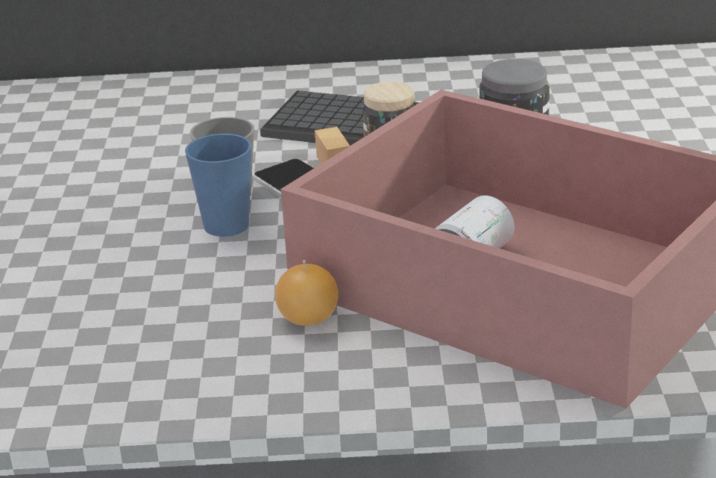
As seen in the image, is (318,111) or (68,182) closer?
(68,182)

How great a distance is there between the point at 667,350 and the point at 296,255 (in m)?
0.396

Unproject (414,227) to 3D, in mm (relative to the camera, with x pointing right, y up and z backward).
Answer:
(55, 11, -1347)

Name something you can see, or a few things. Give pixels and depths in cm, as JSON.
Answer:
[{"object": "cup", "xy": [221, 181], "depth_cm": 155.4}]

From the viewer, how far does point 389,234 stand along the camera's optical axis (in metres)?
1.365

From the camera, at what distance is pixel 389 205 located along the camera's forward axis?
1.587 m

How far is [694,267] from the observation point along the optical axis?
132.7 cm

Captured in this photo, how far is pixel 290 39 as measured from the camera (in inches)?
80.38

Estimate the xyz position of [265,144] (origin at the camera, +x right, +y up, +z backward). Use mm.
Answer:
(-120, 123, -1810)

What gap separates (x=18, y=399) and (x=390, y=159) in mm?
495

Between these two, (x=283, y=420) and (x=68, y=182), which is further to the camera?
(x=68, y=182)

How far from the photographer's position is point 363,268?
55.41 inches

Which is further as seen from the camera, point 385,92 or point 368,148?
point 385,92

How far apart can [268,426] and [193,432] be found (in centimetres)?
6.9

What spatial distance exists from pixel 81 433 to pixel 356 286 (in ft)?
1.050

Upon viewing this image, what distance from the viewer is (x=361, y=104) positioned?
1867mm

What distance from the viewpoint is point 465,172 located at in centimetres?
165.2

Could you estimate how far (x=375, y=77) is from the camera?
1.990 metres
